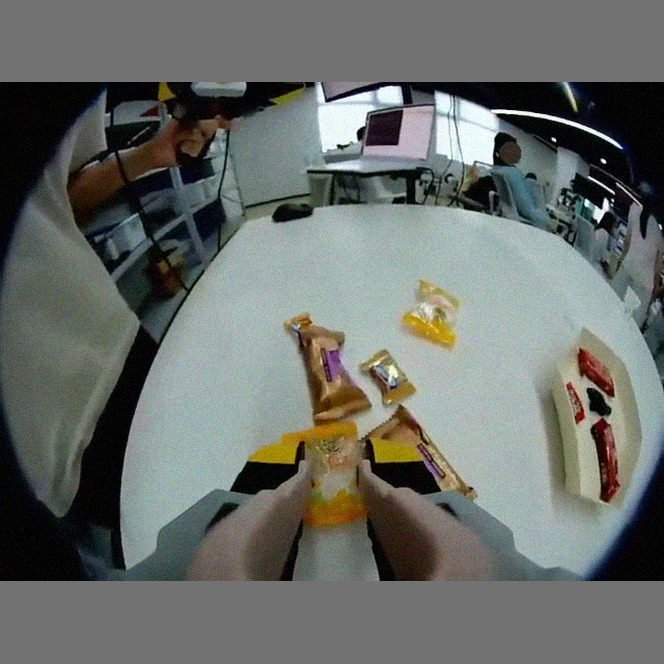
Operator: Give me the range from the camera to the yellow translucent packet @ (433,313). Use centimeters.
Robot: 18.6 centimetres
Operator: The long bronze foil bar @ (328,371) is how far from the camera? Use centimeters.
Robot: 15.3 centimetres
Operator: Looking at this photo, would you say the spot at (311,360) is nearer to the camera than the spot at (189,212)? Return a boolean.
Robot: true
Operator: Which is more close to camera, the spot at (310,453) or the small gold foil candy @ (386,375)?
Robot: the spot at (310,453)
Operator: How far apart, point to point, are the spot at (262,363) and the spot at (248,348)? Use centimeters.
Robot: 2.7 centimetres
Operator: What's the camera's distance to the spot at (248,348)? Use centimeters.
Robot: 19.7 centimetres
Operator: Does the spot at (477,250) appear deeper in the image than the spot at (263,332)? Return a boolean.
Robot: true
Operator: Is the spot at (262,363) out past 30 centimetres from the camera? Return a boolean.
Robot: false
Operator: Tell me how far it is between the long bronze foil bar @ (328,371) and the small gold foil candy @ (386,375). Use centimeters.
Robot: 4.4 centimetres
